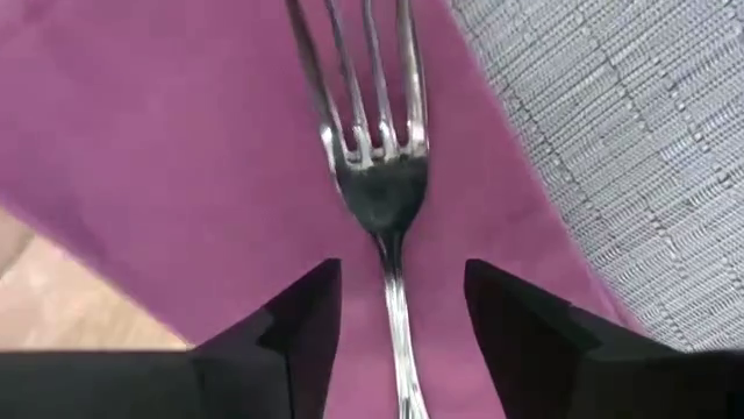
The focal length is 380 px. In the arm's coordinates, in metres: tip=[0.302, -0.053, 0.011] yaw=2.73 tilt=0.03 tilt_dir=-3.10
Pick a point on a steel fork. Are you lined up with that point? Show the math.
Steel fork: pixel (384, 197)
Going straight down, the gripper lands at: (406, 263)
Error right in the image ≈ -0.007 m
Error up in the image ≈ 0.022 m
Image right, in the arm's axes = (cos(yaw), sin(yaw)) = (cos(2.73), sin(2.73)) = (-0.916, 0.400)
Image up, in the arm's axes = (-sin(yaw), cos(yaw)) = (-0.400, -0.916)
Move = error right * image right + error up * image up = -0.007 * (-0.916, 0.400) + 0.022 * (-0.400, -0.916) = (-0.002, -0.023) m
Goal = tip + move = (0.302, -0.053) + (-0.002, -0.023) = (0.300, -0.076) m
Distance to move = sqrt((-0.002)^2 + (-0.023)^2) = 0.023 m
Lined up (within 0.02 m)? 0.023 >= 0.02, so no
